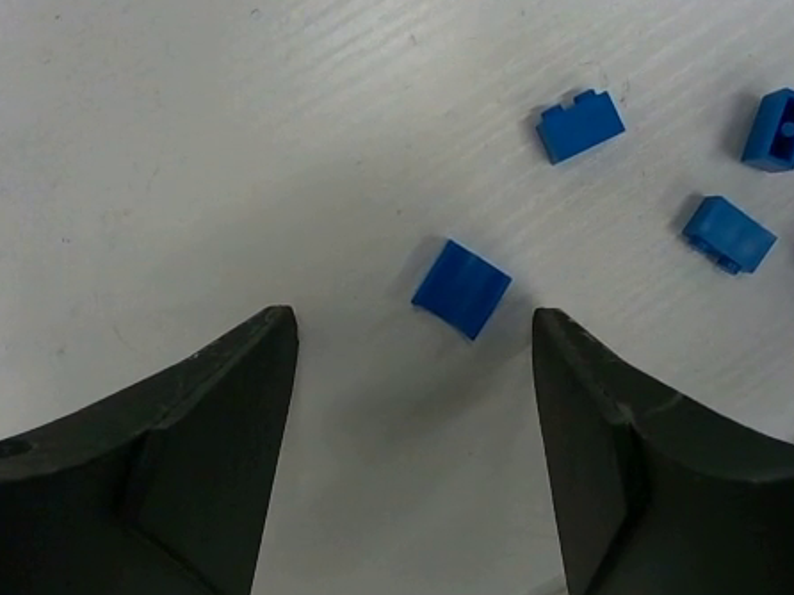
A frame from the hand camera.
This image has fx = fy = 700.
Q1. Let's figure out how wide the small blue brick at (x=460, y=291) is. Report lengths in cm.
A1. Approximately 1.6 cm.

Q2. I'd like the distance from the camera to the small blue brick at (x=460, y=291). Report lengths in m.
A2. Roughly 0.150 m from the viewpoint.

